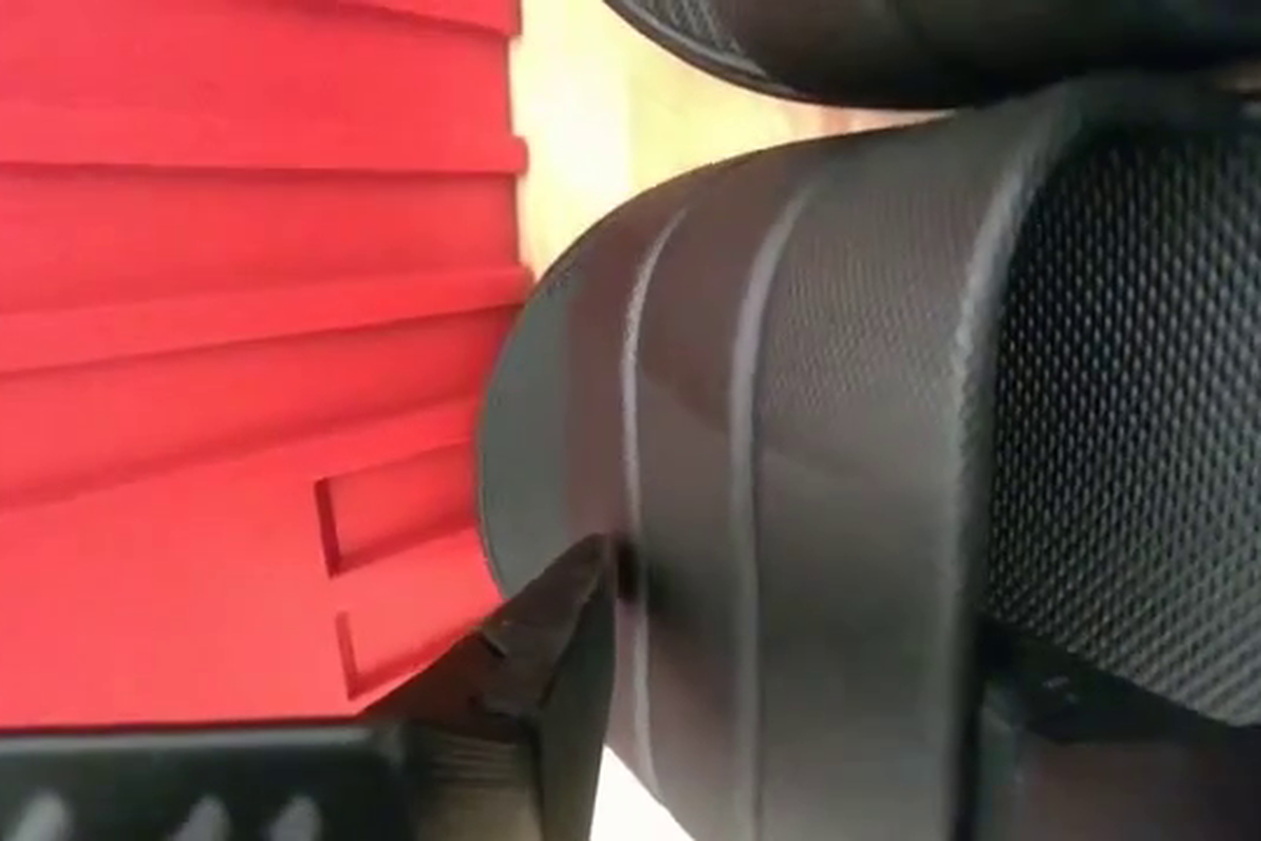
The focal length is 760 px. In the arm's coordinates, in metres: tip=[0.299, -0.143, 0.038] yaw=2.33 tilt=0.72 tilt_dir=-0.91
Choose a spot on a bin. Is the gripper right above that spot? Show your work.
Bin: at (171, 349)
Going straight down, the gripper lands at: (713, 561)
Offset right in the image ~ -0.093 m
Offset up in the image ~ 0.025 m
Image right, in the arm's axes = (cos(yaw), sin(yaw)) = (cos(2.33), sin(2.33)) = (-0.688, 0.725)
Image up, in the arm's axes = (-sin(yaw), cos(yaw)) = (-0.725, -0.688)
Move = offset right * image right + offset up * image up = -0.093 * (-0.688, 0.725) + 0.025 * (-0.725, -0.688) = (0.046, -0.085) m
Goal = tip + move = (0.299, -0.143) + (0.046, -0.085) = (0.345, -0.228) m
Length of the move = sqrt(0.046**2 + (-0.085)**2) = 0.097 m
Lined up (within 0.02 m)? 0.097 >= 0.02, so no
